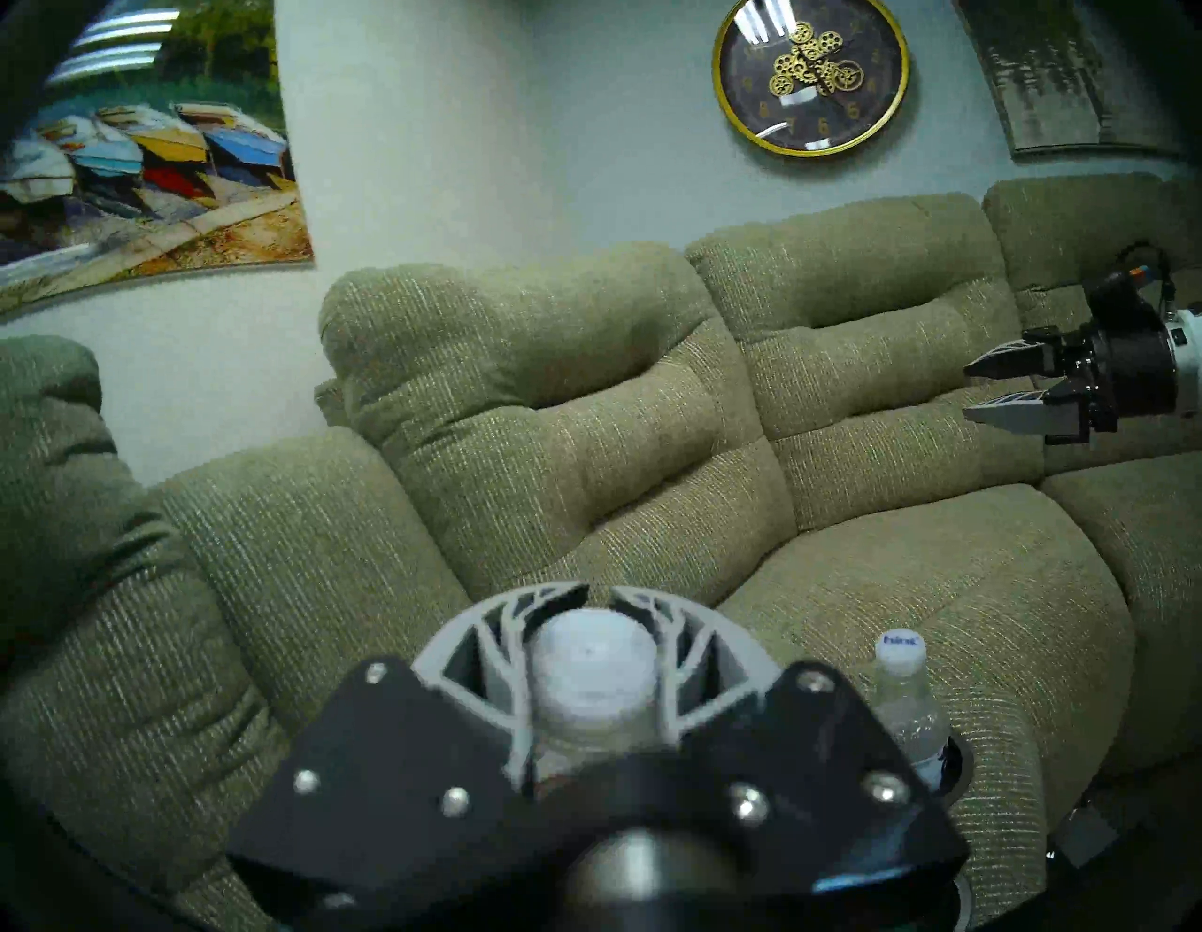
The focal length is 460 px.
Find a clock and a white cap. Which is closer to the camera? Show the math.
Clock: at (811, 75), depth ≈ 114.6 cm
White cap: at (899, 648), depth ≈ 29.0 cm
Comparison: 29.0 < 114.6
Answer: white cap
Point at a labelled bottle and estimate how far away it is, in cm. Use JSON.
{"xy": [907, 710], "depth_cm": 29.3}
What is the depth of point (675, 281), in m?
0.873
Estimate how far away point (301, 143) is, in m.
0.801
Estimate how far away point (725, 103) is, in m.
1.279
